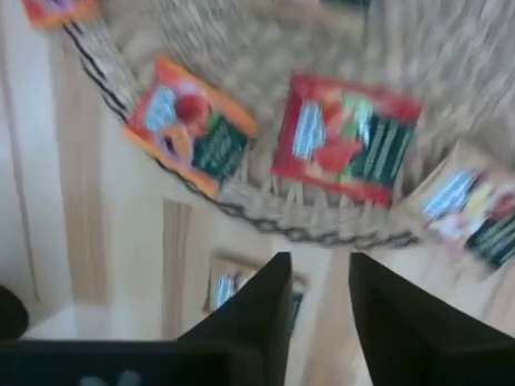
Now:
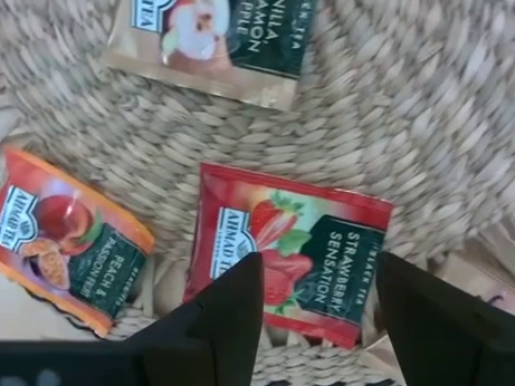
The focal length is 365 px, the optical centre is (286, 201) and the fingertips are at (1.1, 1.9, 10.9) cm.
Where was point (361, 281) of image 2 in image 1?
[396, 158]
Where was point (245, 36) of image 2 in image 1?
out of view
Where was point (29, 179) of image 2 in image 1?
[172, 81]
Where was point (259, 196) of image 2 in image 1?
[331, 97]
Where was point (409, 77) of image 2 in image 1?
[442, 16]
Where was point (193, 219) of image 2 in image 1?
[282, 112]
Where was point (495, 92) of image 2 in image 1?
[502, 26]
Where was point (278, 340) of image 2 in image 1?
[334, 203]
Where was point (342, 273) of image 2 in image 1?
[383, 152]
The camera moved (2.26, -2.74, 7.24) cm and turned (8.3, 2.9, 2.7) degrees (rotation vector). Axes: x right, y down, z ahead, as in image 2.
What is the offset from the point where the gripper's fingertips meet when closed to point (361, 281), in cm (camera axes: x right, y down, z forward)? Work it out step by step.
In image 1: (396, 158)
Lens distortion: small
Without the rotation = (396, 158) rotated by (-8.3, -2.9, -2.7) degrees = (375, 207)
Shift in y = 207 - 281 = -74 px
Pixels from centre = 207 - 201 = 6 px
Depth = (focal length * move down - pixels from centre * move ahead) / shift = (365 * (-2.74) - 6 * 7.24) / (-74) = (-1000.1 - 43.44) / (-74) = -1043.54 / (-74) = 14.1 cm
Right of the camera = (x - centre x) * depth / focal length = (361 - 286) * 14.1 / 365 = 2.9 cm
Down from the camera = (y - centre y) * depth / focal length = (281 - 201) * 14.1 / 365 = 3.1 cm
From the fingertips = (right, down, depth) - fingertips = (2.9, 3.1, 14.1) - (1.1, 1.9, 10.9) = (1.8, 1.2, 3.2) cm
Between the fingers? no
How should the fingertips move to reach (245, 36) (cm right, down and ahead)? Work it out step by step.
In image 1: out of view, so can't triangulate
Estimated depth: about 12.6 cm
Right of the camera = (x - centre x) * depth / focal length = (245 - 286) * 12.6 / 365 = -1.4 cm
Down from the camera = (y - centre y) * depth / focal length = (36 - 201) * 12.6 / 365 = -5.7 cm
From the fingertips = (right, down, depth) - fingertips = (-1.4, -5.7, 12.6) - (1.1, 1.9, 10.9) = (-2.5, -7.6, 1.7) cm
Between the fingers? no
